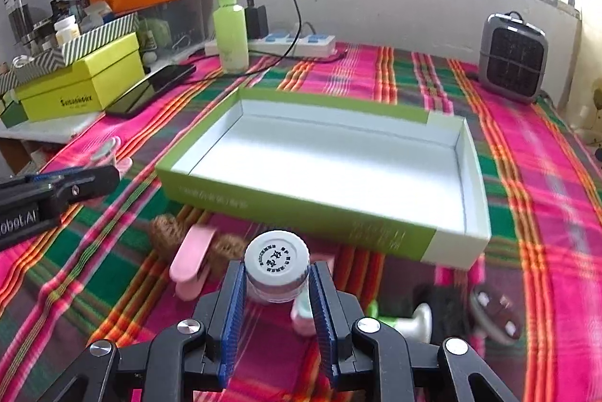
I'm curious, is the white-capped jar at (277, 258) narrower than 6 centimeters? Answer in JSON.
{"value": true}

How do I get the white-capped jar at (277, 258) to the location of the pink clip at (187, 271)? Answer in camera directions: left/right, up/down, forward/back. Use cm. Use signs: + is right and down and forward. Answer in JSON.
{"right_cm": -5.2, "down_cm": 1.9, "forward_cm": 4.6}

